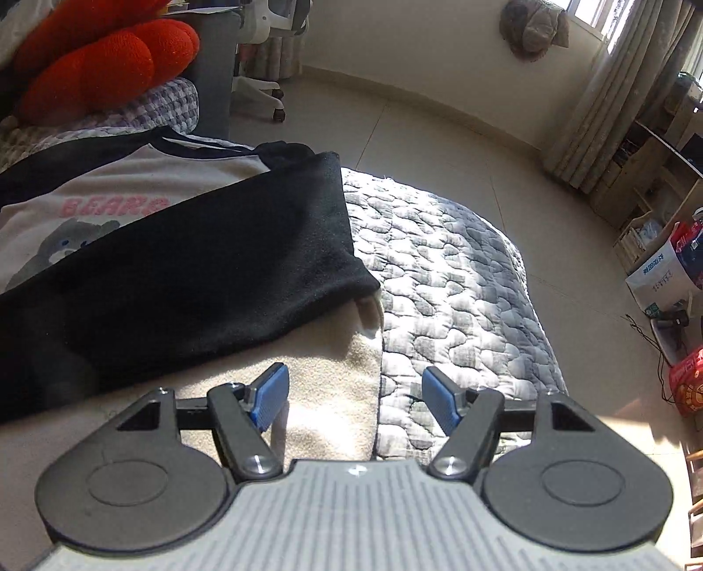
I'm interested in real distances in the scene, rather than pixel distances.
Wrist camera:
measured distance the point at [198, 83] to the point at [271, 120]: 76.9 cm.
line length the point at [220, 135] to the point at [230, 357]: 83.3 cm.
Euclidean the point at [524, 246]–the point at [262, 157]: 111.9 cm.
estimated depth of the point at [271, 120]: 126.9 cm.
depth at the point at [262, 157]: 28.3 cm.
